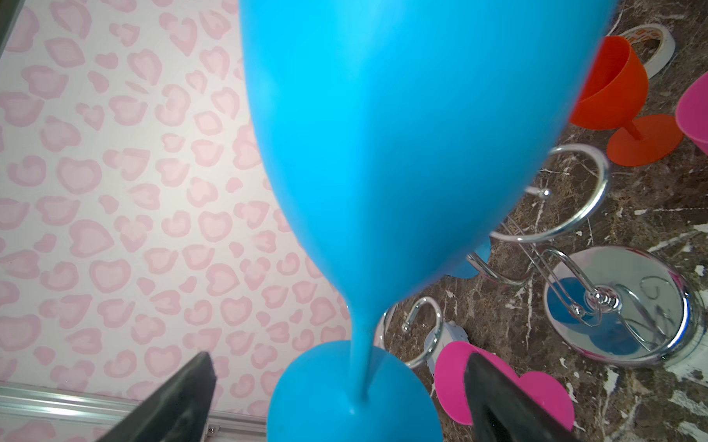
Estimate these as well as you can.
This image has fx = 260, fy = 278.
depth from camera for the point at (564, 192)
469 mm
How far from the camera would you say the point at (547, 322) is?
425 mm
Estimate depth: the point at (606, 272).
372 mm
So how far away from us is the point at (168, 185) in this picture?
538 mm
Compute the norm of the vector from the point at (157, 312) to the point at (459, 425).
640 mm
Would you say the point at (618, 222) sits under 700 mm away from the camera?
yes
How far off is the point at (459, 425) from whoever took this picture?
479 mm
